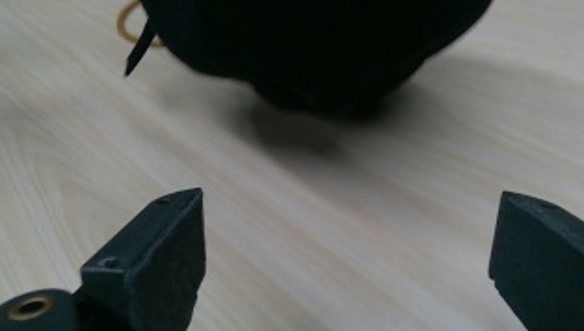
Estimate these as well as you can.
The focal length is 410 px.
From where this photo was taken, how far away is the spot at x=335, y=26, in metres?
About 0.167 m
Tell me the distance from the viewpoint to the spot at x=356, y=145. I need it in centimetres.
About 23.3 cm
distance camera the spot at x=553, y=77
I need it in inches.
About 10.2 in
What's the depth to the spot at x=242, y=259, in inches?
About 7.3 in
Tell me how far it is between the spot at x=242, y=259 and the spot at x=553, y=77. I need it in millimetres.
About 230 mm
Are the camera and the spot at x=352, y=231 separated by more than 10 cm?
Yes
